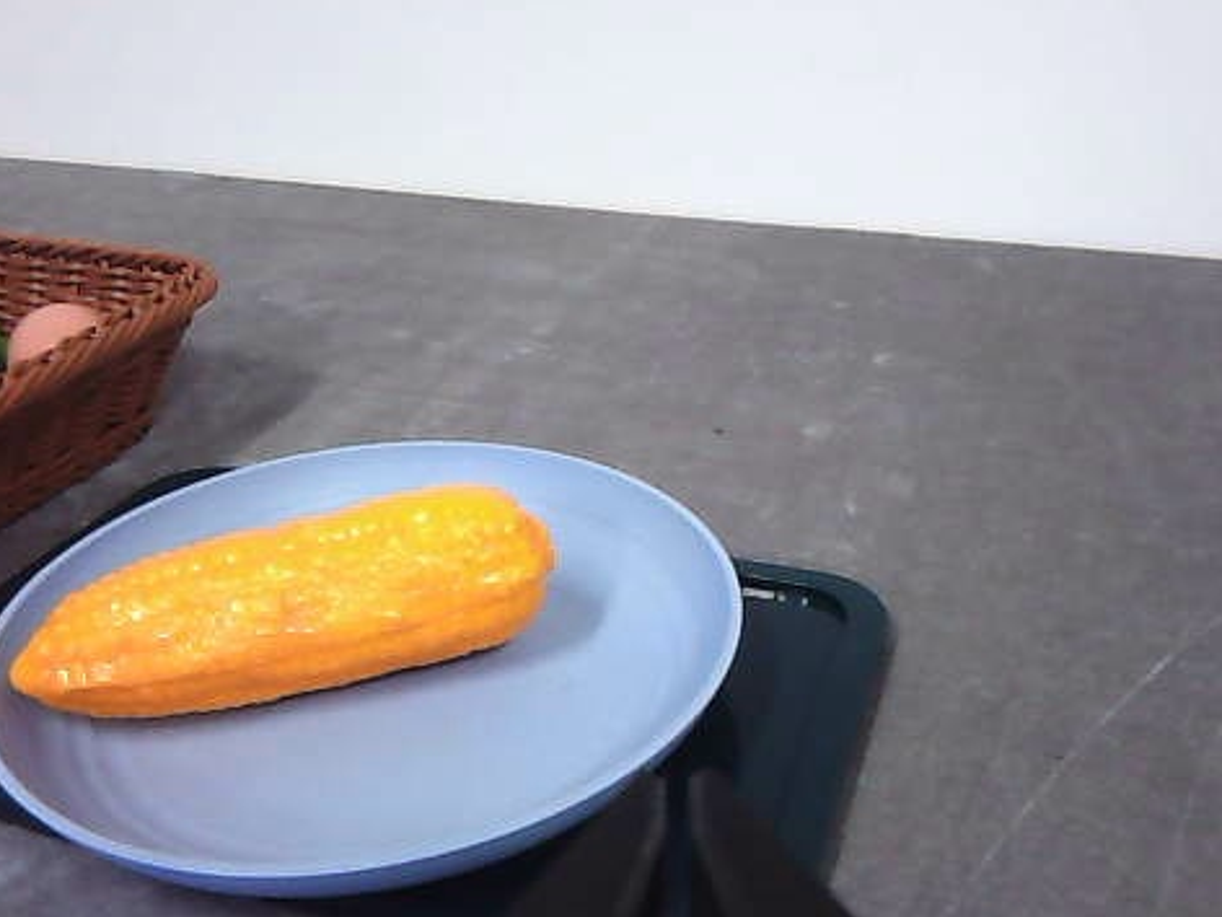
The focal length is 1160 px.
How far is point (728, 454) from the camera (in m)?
0.457
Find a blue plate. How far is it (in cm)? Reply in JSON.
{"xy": [601, 687], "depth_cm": 32.3}
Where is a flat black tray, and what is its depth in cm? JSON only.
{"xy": [819, 659], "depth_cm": 34.3}
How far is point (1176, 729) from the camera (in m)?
0.321
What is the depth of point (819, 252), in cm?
66.4
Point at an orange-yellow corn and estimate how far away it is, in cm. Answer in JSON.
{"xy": [291, 597], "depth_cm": 30.0}
